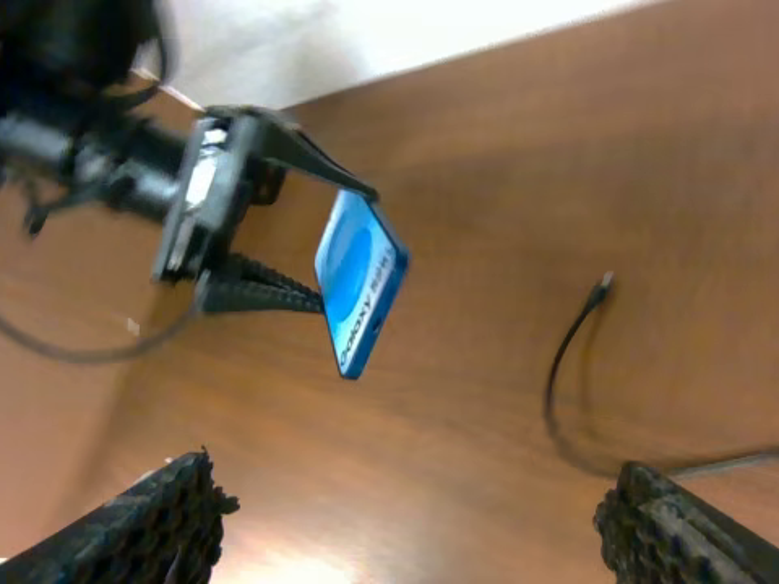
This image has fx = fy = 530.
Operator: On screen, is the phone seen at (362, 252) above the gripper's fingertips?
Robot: Yes
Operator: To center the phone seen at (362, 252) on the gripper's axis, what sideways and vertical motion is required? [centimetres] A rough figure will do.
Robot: 3 cm left and 3 cm down
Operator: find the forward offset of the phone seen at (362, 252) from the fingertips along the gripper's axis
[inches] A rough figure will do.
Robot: About 8 in
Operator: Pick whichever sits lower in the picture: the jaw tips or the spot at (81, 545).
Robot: The spot at (81, 545)
